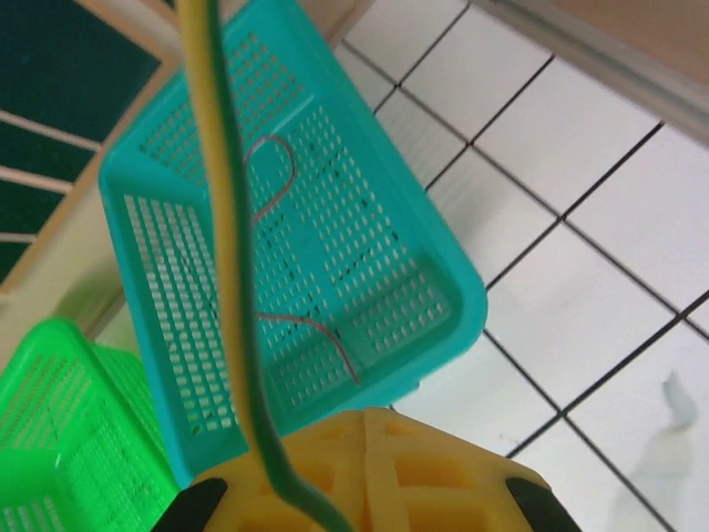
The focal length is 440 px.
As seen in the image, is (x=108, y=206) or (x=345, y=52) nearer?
(x=108, y=206)

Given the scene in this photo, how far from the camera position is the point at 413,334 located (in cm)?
36.1

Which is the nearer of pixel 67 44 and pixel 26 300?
pixel 67 44

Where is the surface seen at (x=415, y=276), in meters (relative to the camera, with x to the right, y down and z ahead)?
(0.052, 0.005, 0.368)

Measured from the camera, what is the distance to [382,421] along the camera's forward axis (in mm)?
82

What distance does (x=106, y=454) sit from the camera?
50.7 centimetres

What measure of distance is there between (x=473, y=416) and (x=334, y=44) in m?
0.388

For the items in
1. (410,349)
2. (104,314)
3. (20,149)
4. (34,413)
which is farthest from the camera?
(104,314)

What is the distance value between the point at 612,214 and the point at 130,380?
463 mm

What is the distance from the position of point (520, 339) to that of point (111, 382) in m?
0.351

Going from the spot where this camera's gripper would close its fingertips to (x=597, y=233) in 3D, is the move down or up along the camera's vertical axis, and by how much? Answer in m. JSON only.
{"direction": "up", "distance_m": 0.061}

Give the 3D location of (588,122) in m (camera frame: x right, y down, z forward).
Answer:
(0.179, -0.113, 0.331)

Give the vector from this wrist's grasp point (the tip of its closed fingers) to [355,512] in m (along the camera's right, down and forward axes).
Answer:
(-0.002, -0.003, -0.036)

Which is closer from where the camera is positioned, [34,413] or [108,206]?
[108,206]

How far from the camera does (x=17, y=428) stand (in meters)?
0.498

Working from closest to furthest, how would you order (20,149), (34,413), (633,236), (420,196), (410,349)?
(420,196), (633,236), (410,349), (20,149), (34,413)

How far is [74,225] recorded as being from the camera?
47.8 centimetres

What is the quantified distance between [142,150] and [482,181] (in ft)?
1.095

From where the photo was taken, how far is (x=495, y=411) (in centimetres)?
32.3

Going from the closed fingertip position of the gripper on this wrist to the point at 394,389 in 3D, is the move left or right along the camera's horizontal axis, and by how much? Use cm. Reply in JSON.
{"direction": "right", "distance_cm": 2.2}

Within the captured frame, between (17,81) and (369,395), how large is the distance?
0.380 m

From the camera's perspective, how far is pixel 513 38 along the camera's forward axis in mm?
378

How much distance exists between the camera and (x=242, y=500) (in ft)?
0.195

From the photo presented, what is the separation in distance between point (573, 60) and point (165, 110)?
36.4 cm

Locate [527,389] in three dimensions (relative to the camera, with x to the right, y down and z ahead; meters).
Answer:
(0.126, 0.086, 0.316)

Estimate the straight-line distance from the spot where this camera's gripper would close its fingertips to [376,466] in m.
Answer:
0.027

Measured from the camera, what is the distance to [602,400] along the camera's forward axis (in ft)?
0.963
